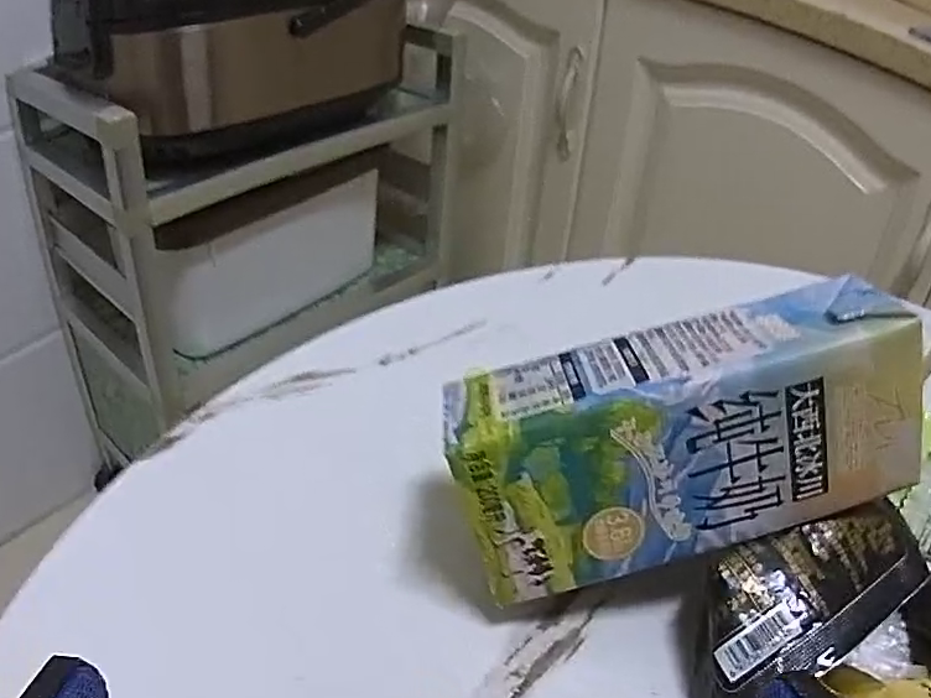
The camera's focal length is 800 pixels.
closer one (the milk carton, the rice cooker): The milk carton
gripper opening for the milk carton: 68mm
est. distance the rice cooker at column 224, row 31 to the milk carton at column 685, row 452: 654mm
